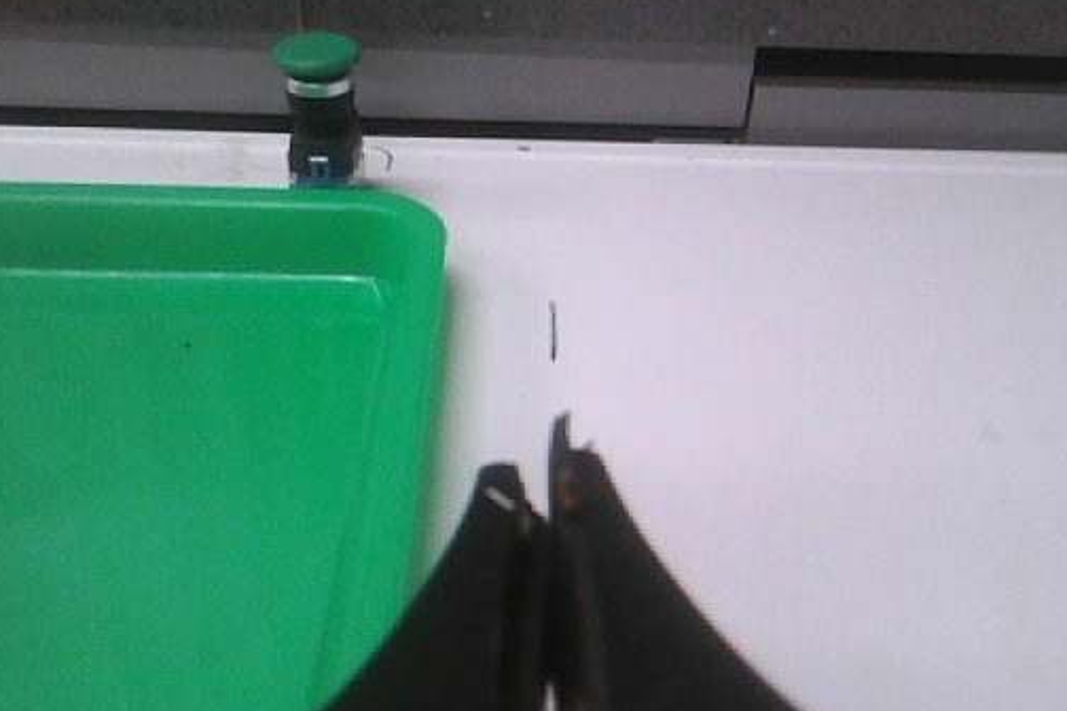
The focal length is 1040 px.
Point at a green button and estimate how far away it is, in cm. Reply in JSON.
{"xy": [308, 56], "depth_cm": 43.9}
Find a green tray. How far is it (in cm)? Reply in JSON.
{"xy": [142, 400], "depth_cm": 35.7}
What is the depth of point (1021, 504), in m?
0.332
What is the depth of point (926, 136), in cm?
55.4
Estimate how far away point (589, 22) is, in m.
0.507
